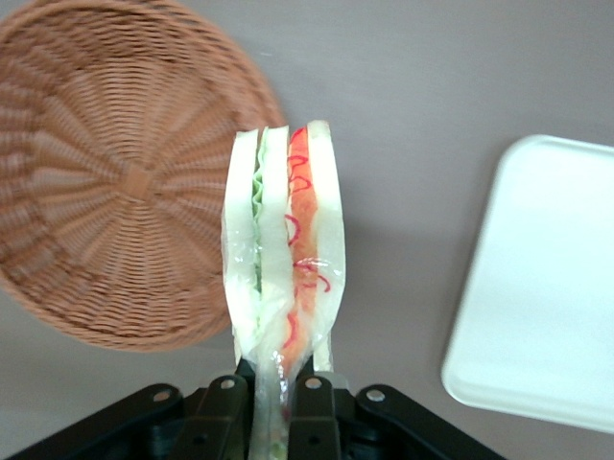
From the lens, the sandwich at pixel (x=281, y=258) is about 14.2 cm away.
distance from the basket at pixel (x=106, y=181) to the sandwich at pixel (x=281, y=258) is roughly 27.5 cm
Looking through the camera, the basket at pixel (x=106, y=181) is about 34.4 cm away.
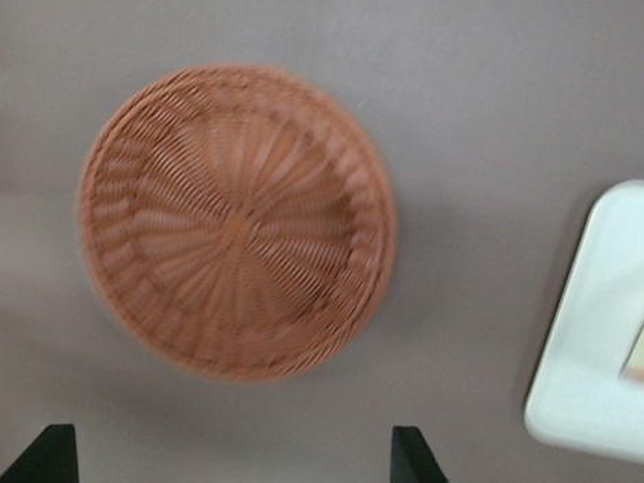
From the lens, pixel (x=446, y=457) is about 58.0 cm away.
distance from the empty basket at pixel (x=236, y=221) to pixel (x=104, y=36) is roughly 21.5 cm
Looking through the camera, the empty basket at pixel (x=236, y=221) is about 52.0 cm away.
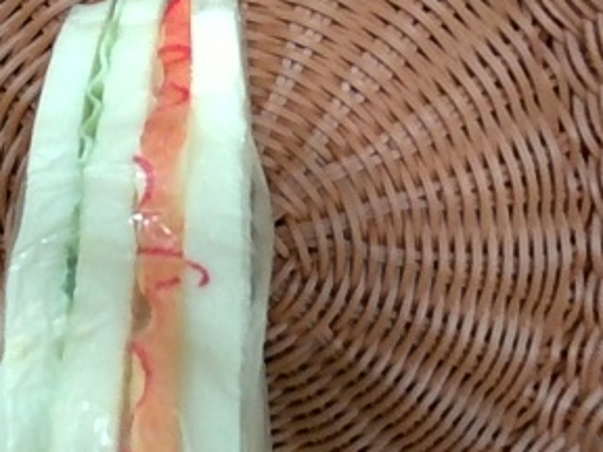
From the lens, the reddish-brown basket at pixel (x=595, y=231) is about 24.4 cm away.
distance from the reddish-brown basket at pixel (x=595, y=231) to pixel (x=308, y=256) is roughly 8.5 cm
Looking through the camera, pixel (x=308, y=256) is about 24.4 cm away.
